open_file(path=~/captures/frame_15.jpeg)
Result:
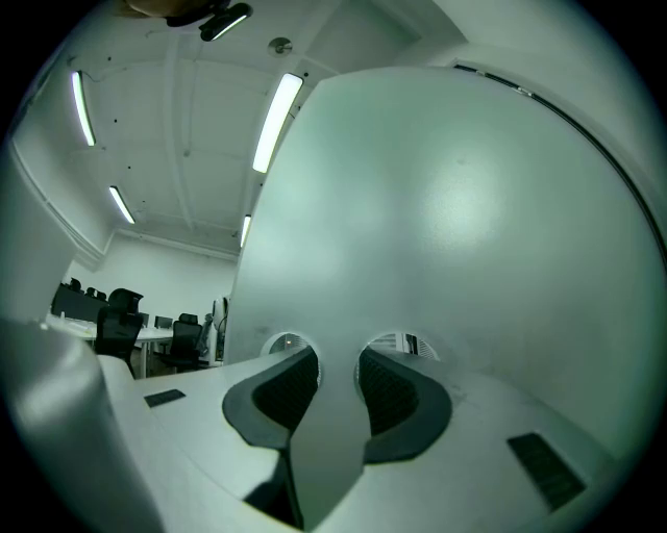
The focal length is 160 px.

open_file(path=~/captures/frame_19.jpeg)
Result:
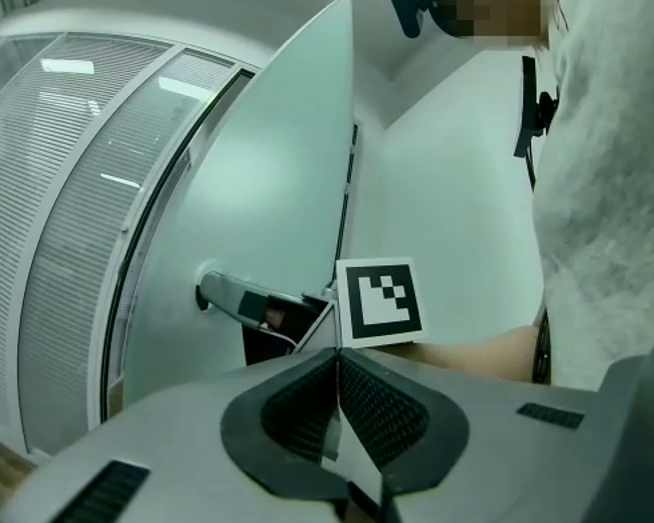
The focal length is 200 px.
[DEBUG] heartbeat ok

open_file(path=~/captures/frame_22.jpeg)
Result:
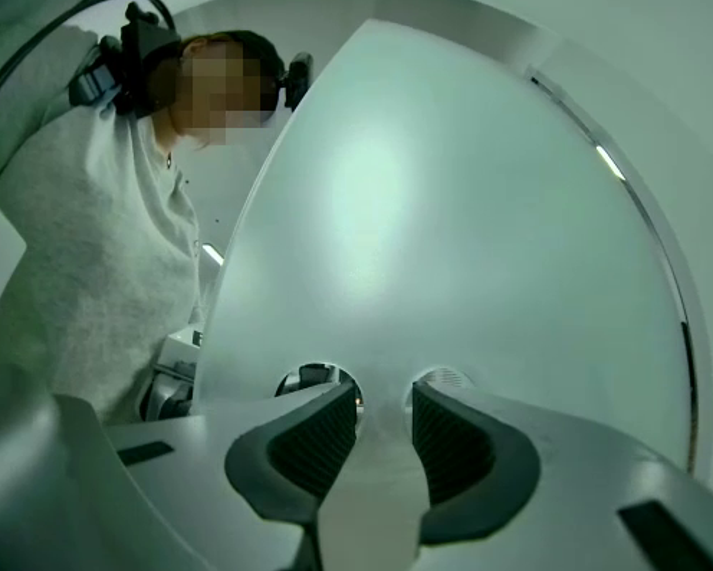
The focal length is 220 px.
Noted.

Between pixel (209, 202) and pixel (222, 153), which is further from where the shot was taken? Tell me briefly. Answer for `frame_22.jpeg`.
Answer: Pixel (209, 202), I'd say.
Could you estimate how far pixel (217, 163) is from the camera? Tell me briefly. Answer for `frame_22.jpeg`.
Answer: 8.8 ft, roughly.
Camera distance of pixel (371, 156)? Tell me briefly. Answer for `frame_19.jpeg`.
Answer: Pixel (371, 156) sits about 4.0 ft away.
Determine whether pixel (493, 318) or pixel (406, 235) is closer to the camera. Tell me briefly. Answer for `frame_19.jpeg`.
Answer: Pixel (493, 318) is nearer.
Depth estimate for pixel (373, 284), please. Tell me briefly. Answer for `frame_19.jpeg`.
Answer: 0.5 ft or so.
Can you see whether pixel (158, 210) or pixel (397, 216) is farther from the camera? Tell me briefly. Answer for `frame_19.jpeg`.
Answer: Farther: pixel (397, 216)
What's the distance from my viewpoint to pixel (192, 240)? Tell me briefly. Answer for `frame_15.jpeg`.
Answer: Its depth is about 11.2 ft.
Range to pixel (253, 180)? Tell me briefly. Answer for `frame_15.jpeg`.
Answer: It's roughly 8.2 ft from the lens.
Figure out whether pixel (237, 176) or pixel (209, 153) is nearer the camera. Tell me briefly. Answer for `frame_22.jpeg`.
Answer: Pixel (209, 153), by the look of it.
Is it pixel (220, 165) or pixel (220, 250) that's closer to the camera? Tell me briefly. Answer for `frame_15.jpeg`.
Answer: Pixel (220, 165), it seems.
